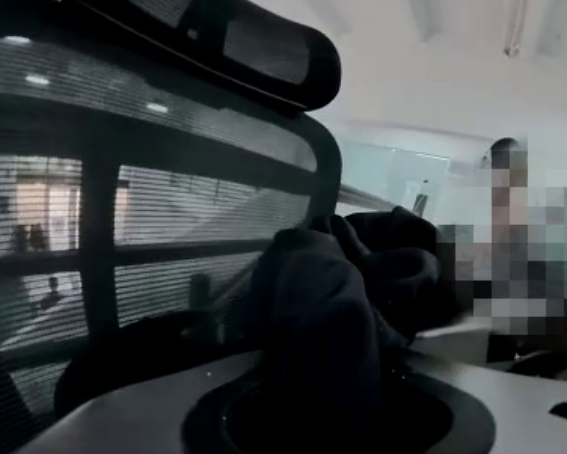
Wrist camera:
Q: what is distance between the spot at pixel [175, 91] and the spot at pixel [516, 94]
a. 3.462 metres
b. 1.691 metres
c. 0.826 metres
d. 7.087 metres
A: a. 3.462 metres
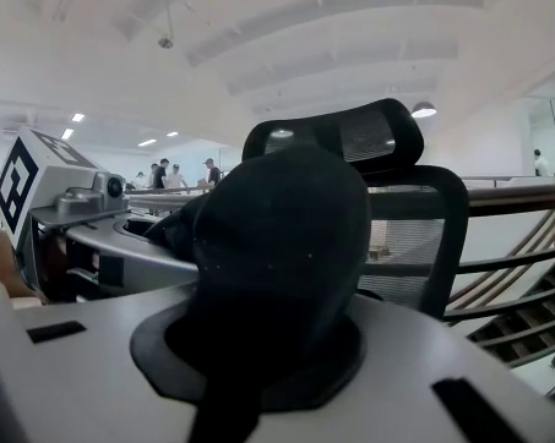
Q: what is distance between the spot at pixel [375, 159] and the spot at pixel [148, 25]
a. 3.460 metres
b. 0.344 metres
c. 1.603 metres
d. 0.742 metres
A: a. 3.460 metres
